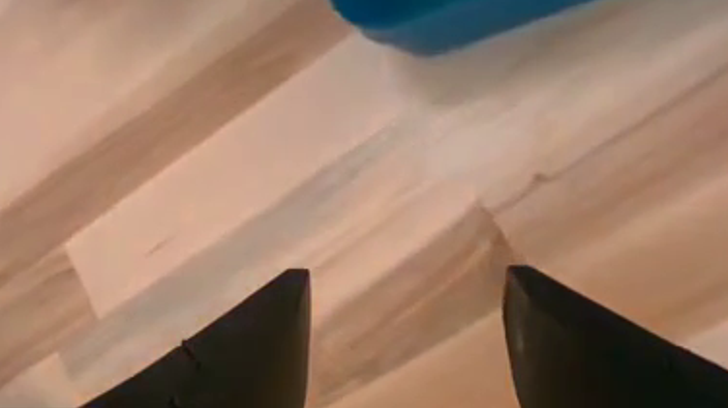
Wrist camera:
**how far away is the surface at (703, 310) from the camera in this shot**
About 23.4 centimeters from the camera.

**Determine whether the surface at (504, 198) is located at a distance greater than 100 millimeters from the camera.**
yes

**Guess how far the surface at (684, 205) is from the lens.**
It's about 23.7 centimeters away.

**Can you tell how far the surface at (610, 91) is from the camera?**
24.6 centimeters.

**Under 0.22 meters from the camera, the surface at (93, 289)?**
no

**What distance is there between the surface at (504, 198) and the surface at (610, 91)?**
Estimated: 5.9 centimeters.

